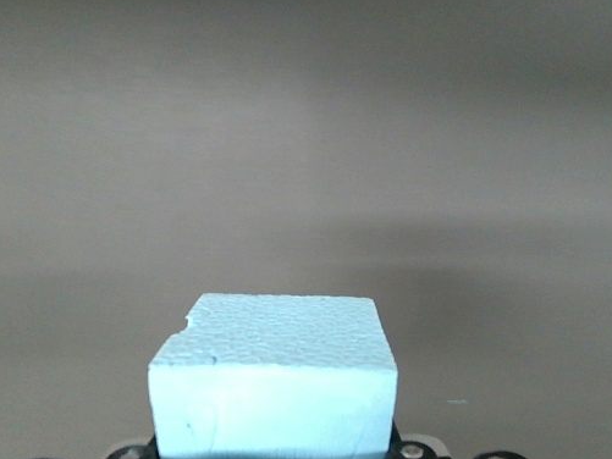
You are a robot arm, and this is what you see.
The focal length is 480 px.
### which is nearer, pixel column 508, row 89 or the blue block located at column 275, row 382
The blue block located at column 275, row 382

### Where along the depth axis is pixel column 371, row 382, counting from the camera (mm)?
102 millimetres

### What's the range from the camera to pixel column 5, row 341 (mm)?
416 millimetres

